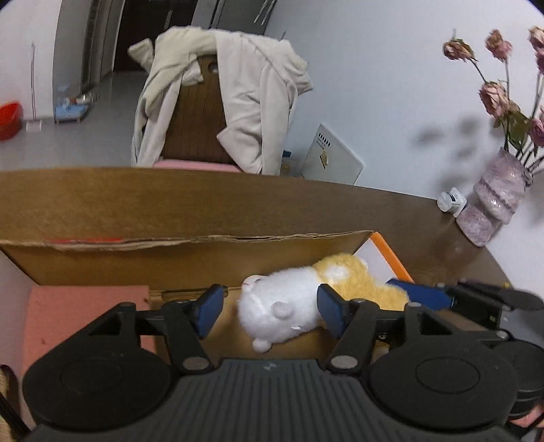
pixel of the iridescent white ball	Not found
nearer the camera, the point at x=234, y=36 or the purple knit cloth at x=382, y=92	Not in the image
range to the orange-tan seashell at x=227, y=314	Not visible
